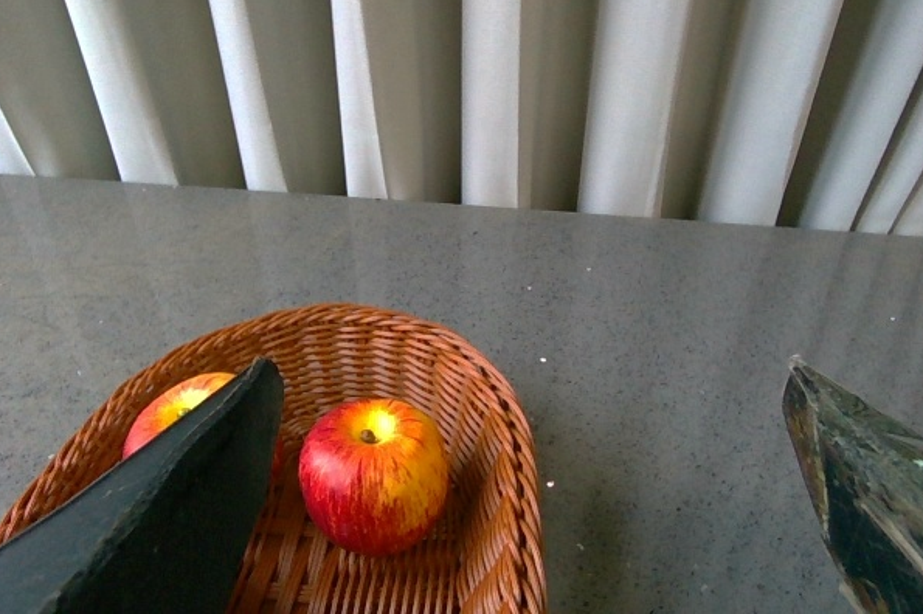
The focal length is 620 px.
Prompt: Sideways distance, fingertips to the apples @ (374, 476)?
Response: 5.3 cm left, approximately.

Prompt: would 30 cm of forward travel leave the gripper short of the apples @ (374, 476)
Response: No.

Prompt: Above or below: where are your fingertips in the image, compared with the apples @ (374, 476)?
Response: The fingertips appear above the apples @ (374, 476) in the image.

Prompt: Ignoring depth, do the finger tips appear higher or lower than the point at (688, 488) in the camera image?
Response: In the camera image, the finger tips appear higher than the point at (688, 488).

